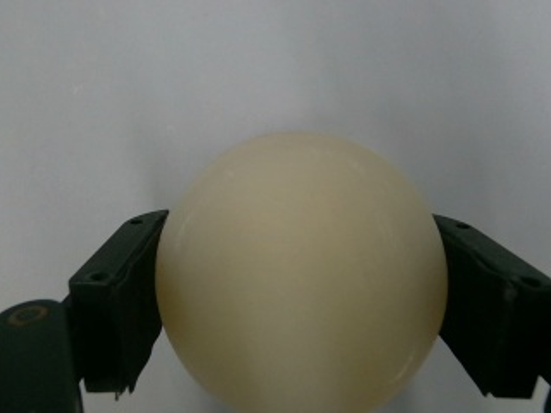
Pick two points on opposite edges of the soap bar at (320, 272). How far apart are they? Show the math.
Real size ≈ 5.9 cm
Edges: (157, 272), (445, 272)
Apparent size = 445 - 157 = 288 px
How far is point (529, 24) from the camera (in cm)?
10.9
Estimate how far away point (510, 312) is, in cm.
6.4
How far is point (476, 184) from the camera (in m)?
0.11
